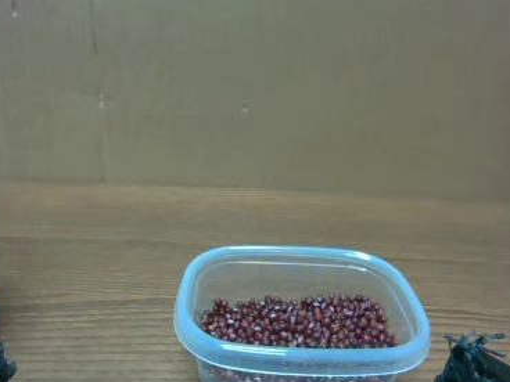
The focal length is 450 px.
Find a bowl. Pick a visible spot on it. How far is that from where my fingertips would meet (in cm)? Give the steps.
Where the fingertips would meet: at (226, 366), depth ≈ 9.5 cm
Bowl: at (257, 377), depth ≈ 26.1 cm
Forward = object depth - fingertip depth = 26.1 - 9.5 = 16.6 cm
Right of the fingertips ≈ 1.7 cm
Down from the fingertips ≈ 6.8 cm
Total distance = √(forward² + right² + down²) = √(16.6² + 1.7² + 6.8²) = 18.0 cm
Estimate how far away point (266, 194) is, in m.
0.620
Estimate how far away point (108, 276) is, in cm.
43.3
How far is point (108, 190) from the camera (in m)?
0.612
